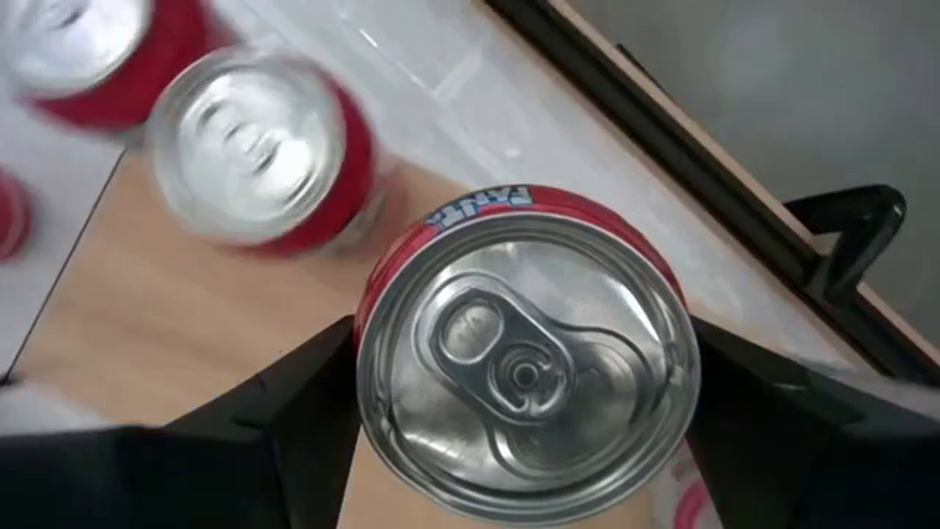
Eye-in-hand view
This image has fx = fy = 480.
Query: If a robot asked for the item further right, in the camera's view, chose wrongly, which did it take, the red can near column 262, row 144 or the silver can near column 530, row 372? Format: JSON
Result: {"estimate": "the red can"}
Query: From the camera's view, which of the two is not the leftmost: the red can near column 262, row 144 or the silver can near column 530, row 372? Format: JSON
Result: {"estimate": "the silver can"}
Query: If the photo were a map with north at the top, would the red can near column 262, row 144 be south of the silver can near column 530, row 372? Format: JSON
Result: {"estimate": "no"}
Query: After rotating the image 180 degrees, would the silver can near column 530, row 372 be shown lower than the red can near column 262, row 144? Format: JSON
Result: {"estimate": "no"}
